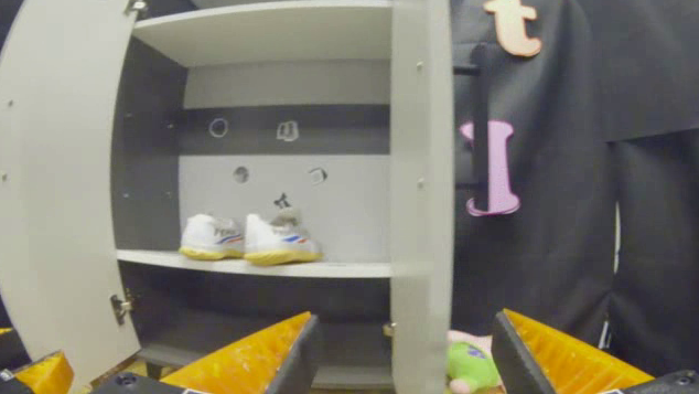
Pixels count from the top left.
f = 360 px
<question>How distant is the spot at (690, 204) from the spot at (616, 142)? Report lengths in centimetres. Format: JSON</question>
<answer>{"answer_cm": 34.2}</answer>
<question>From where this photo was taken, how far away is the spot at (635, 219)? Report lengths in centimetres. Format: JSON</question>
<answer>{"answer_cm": 80.8}</answer>
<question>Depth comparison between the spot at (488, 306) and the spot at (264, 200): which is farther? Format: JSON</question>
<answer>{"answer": "spot at (488, 306)"}</answer>
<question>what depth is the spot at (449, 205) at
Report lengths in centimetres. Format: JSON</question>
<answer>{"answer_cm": 21.1}</answer>
